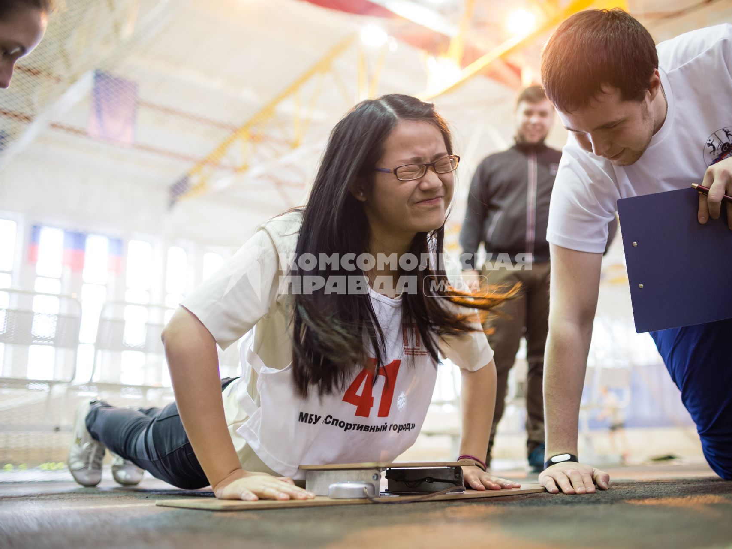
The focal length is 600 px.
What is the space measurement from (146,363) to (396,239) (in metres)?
3.12

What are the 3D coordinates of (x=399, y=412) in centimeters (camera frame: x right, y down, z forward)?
(6, 26, 112)

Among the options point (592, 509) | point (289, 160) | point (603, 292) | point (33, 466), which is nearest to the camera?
point (592, 509)

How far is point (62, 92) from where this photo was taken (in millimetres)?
4862

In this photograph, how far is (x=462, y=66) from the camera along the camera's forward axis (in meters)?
5.34

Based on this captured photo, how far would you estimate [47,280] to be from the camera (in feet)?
24.2

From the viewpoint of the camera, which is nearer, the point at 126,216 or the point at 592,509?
the point at 592,509

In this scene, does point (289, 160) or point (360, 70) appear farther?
point (289, 160)

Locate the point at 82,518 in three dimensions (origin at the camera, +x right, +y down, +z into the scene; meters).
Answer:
(-0.33, 0.29, 0.70)

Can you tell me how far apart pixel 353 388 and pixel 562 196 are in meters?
0.59

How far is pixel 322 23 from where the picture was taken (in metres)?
5.67

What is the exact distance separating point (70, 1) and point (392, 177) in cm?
376

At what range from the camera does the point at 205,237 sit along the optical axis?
9061mm

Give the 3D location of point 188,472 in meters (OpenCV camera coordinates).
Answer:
(-0.37, 0.41, 1.25)

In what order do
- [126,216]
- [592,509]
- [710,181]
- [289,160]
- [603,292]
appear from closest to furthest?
1. [592,509]
2. [710,181]
3. [289,160]
4. [126,216]
5. [603,292]

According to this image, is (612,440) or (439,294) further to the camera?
(612,440)

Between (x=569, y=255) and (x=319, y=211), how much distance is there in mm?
526

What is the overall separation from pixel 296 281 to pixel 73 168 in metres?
7.36

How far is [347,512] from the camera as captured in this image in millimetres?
730

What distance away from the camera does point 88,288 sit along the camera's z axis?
769 cm

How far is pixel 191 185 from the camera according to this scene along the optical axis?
335 inches

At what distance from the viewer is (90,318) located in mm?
4192

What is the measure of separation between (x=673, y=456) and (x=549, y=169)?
8.28 feet
